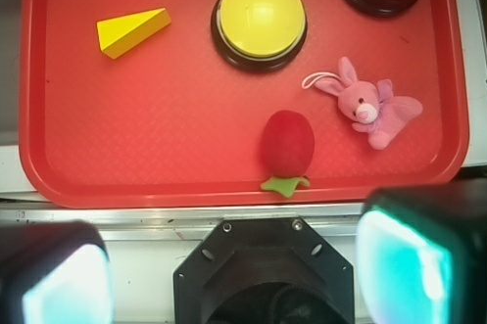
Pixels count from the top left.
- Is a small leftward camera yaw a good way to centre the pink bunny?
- no
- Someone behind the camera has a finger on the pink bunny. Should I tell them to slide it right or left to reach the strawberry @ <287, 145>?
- left
